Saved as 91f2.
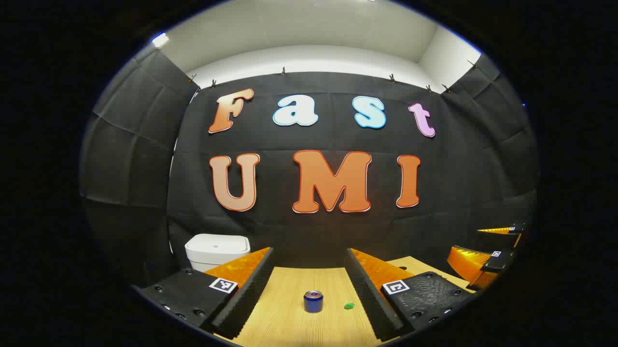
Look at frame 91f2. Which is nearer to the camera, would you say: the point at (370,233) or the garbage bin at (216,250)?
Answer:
The garbage bin at (216,250)
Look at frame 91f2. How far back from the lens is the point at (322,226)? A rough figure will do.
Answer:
29 inches
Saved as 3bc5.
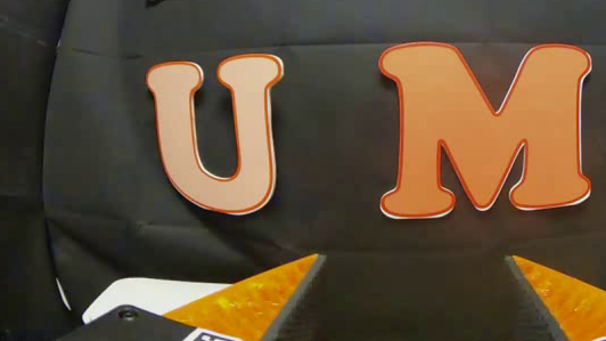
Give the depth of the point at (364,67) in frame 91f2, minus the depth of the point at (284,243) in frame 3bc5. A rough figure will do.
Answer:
12 inches
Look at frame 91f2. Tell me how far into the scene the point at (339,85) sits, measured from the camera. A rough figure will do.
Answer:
32 inches
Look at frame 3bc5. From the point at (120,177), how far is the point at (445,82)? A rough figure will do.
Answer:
22 inches
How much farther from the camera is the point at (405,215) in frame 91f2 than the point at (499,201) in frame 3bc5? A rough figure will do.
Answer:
11 inches
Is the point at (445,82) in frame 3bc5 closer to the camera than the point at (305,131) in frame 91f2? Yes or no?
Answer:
Yes
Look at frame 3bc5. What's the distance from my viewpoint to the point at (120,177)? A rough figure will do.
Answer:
23 inches
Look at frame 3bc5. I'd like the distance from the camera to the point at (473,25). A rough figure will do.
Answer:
17 inches
